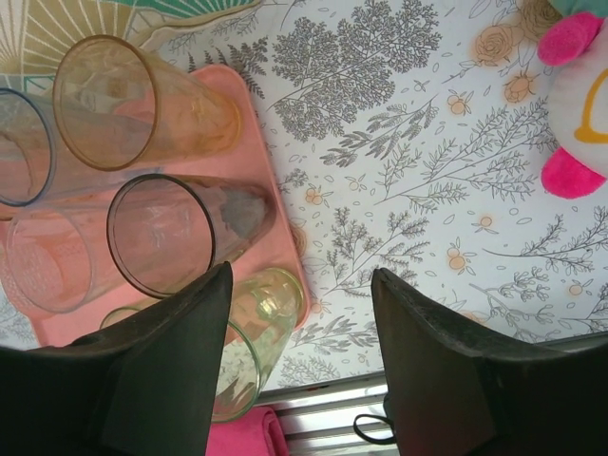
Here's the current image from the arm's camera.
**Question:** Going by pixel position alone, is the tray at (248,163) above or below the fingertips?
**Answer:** above

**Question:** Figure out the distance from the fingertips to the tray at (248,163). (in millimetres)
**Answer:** 232

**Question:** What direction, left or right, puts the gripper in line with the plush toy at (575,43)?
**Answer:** right

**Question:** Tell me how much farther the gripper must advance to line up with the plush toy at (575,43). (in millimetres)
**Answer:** 151

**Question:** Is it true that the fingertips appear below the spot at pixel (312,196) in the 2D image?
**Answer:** yes

